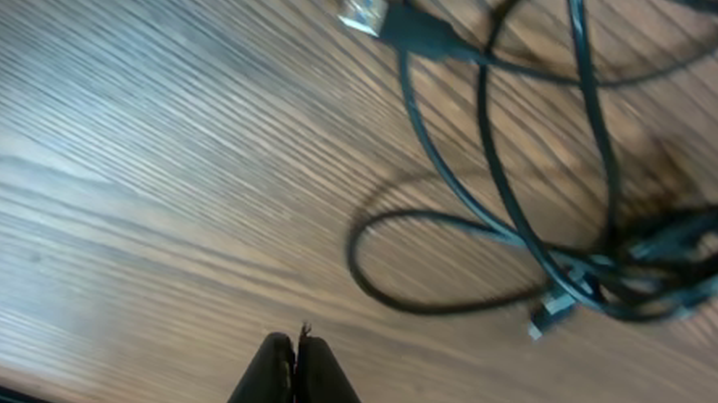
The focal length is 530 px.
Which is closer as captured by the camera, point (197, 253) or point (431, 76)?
point (431, 76)

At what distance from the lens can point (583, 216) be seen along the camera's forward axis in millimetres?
269

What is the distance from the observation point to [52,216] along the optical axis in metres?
0.24

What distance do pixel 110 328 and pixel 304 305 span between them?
115 millimetres

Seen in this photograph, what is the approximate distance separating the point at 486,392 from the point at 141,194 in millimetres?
269

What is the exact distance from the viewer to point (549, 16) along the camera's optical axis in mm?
198

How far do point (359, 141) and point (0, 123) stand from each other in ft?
0.49

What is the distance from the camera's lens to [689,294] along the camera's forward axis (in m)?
0.27

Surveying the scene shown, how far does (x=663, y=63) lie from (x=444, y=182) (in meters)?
0.10

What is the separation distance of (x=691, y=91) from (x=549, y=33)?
71mm

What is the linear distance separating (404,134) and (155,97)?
0.341ft

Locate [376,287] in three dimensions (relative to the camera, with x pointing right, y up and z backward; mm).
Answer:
(9, -47, -291)

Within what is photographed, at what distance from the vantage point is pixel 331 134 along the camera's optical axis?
0.22 metres

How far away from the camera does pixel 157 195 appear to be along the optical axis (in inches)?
9.22

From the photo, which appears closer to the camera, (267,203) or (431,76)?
(431,76)

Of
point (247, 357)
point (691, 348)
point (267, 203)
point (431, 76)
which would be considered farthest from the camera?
point (691, 348)

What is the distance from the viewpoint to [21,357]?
1.005 ft

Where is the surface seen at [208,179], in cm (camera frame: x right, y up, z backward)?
(-6.8, 1.0, -23.1)

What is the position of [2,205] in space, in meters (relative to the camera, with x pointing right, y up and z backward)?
(-0.167, -0.002, -0.228)

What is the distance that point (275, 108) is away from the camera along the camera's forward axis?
21.0cm

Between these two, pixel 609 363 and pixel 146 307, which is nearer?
pixel 146 307

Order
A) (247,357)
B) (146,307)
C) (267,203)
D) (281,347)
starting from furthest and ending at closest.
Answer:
(247,357) → (146,307) → (267,203) → (281,347)

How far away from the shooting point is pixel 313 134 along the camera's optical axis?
22.1 centimetres
